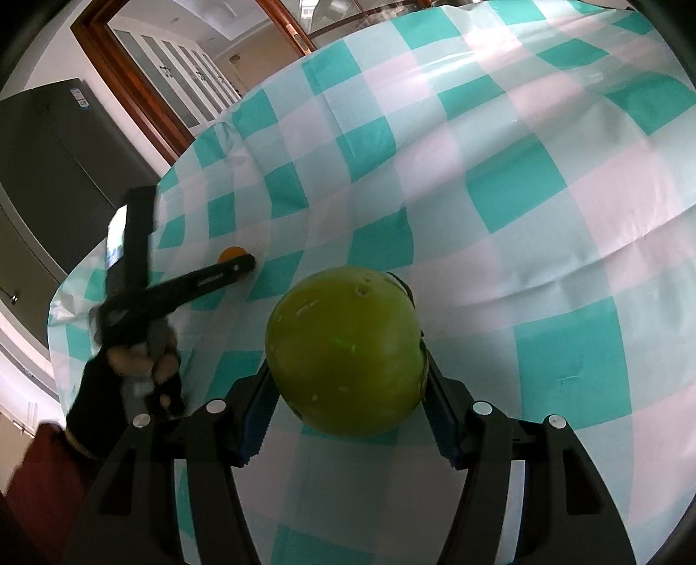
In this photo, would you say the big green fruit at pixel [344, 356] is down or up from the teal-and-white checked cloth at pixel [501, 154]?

down

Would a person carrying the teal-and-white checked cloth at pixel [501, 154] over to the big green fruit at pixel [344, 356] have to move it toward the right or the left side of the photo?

left

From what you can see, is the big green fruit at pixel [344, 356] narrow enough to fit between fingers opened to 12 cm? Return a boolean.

True

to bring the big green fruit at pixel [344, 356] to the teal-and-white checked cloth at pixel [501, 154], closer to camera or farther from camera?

farther

